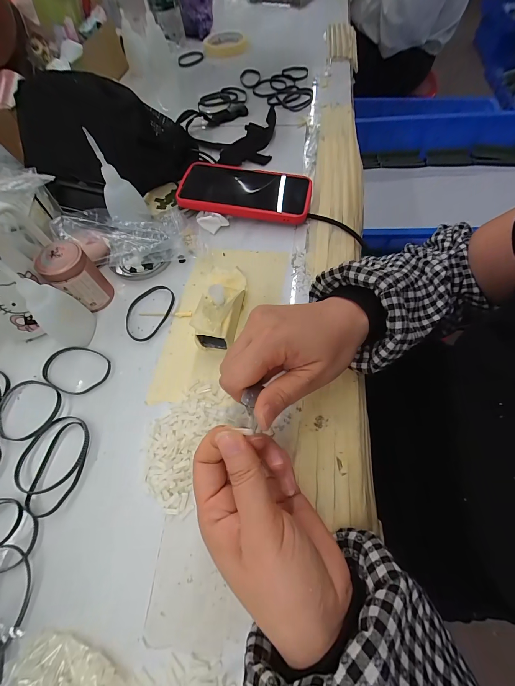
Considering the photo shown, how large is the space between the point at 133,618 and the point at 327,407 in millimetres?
206

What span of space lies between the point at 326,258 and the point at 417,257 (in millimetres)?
94

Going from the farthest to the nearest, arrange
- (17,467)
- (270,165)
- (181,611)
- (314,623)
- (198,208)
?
(270,165) > (198,208) > (17,467) > (181,611) > (314,623)

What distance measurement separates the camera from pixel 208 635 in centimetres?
18.7

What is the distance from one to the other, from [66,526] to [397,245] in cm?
58.1

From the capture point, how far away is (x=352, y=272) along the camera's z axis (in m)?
0.232

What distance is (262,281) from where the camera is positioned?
1.056 feet

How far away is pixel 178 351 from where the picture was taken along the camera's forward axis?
0.945 ft

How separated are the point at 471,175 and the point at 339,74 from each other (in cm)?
36.4

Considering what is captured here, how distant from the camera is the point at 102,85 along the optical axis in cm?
34.1

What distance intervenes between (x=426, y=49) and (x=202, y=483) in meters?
1.437

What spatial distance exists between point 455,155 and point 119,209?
2.427 feet

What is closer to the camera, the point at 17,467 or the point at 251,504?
the point at 251,504

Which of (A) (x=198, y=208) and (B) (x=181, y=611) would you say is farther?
(A) (x=198, y=208)

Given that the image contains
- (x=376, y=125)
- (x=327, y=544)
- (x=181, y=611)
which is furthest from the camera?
(x=376, y=125)

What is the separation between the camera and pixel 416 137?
2.177ft

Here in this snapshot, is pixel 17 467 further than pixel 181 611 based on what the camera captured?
Yes

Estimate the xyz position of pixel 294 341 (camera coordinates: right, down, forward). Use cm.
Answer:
(2.5, -0.1, 18.8)

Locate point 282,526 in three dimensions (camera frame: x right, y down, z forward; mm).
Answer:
(13, 94, 144)

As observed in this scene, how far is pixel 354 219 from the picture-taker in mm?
357

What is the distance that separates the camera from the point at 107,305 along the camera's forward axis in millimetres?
324

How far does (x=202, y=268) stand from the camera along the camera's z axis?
333mm

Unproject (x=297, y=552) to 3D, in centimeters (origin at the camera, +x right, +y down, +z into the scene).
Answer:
(2.0, 10.4, 14.0)
